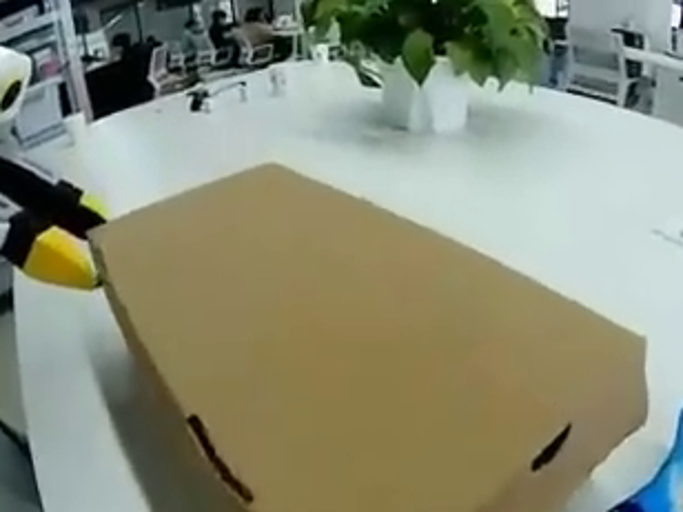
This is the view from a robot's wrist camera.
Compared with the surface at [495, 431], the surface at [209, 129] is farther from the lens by 81 cm.
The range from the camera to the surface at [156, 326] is 17 cm.
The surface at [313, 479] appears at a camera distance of 11 cm.
